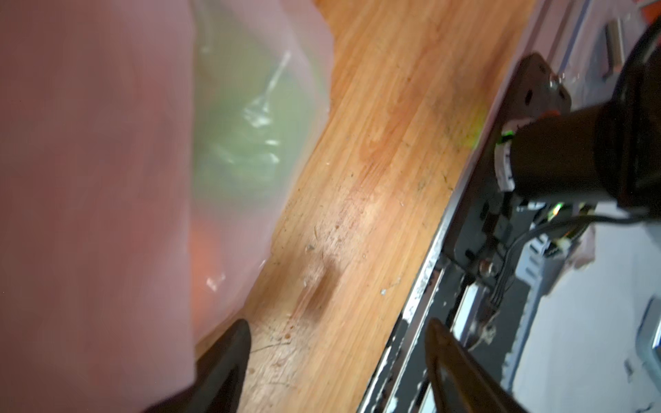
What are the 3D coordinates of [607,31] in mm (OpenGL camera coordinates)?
(327, 190, -275)

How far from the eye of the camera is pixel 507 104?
0.203 metres

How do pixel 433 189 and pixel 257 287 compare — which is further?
pixel 433 189

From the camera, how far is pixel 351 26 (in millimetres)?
153

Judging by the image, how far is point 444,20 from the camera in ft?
0.604

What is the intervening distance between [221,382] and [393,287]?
0.115 m

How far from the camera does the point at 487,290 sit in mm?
189

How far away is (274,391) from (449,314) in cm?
13.2

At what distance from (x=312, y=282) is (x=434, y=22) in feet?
0.663

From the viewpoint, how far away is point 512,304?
198 mm

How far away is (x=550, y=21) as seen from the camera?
0.238 meters

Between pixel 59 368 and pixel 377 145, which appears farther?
pixel 377 145

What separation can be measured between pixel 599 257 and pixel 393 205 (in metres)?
0.274

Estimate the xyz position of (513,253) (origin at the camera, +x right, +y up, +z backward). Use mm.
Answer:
(149, -41, -191)

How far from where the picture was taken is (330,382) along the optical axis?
142 millimetres

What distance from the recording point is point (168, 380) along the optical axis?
0.352 feet

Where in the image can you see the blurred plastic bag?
[88, 160]

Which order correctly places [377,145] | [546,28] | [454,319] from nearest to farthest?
[377,145] < [454,319] < [546,28]

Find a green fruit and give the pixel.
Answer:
(243,107)
